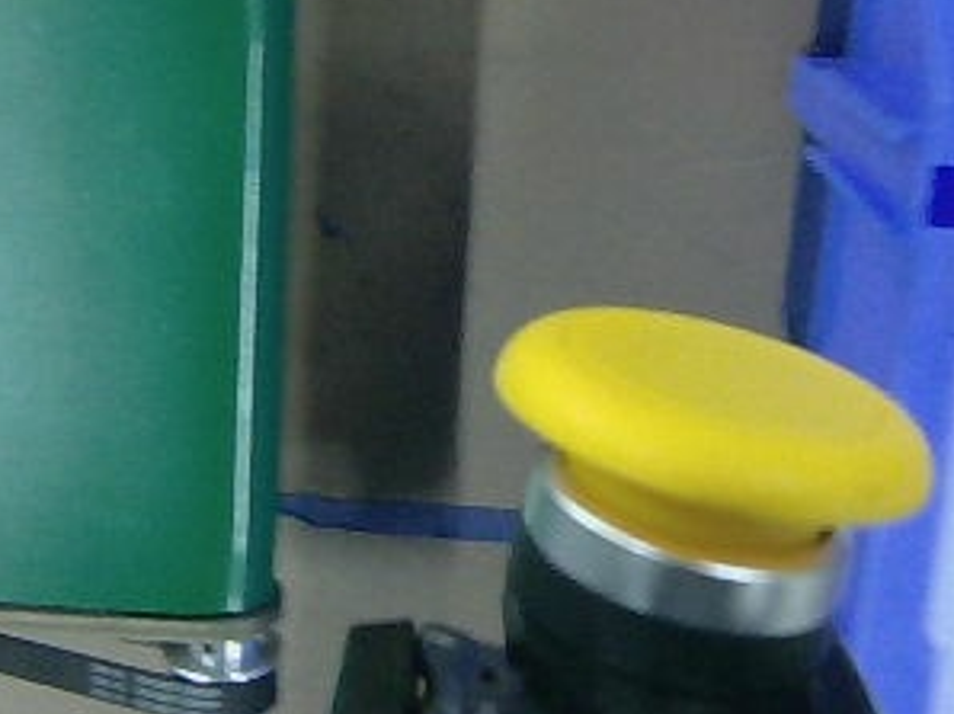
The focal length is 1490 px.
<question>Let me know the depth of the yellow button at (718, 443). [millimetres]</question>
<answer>That's 137 millimetres.</answer>
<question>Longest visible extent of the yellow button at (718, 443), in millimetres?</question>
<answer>Roughly 43 millimetres at its longest.</answer>
